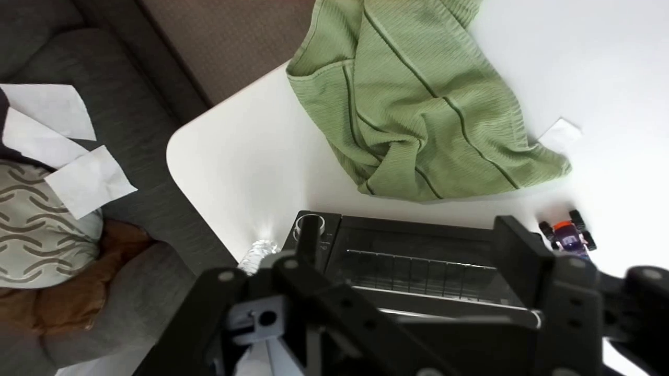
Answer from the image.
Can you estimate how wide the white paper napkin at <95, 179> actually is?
The width of the white paper napkin at <95, 179> is 21.2 cm.
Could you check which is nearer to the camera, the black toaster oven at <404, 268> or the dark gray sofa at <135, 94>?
In this photo, of the black toaster oven at <404, 268> and the dark gray sofa at <135, 94>, the one closer to the camera is the black toaster oven.
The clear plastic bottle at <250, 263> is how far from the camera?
Measured from the camera, the clear plastic bottle at <250, 263> is 63.2 cm away.
